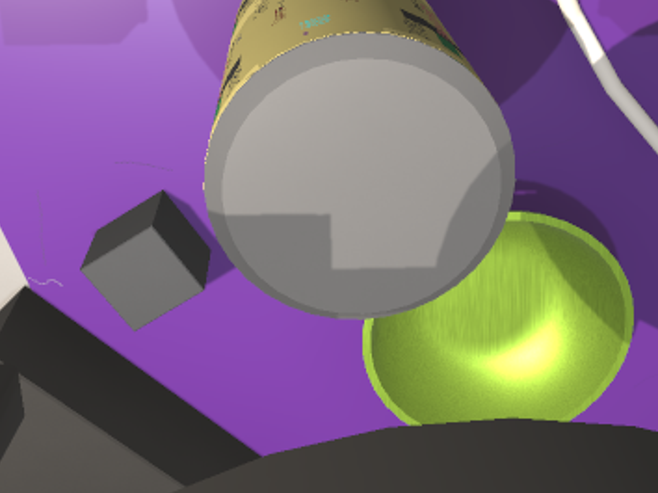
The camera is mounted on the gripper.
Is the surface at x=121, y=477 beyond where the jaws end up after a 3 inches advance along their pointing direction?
yes
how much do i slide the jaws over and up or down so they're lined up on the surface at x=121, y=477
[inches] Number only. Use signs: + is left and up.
+3, -5
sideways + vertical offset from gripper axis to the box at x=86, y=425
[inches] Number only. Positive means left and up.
+4, -4
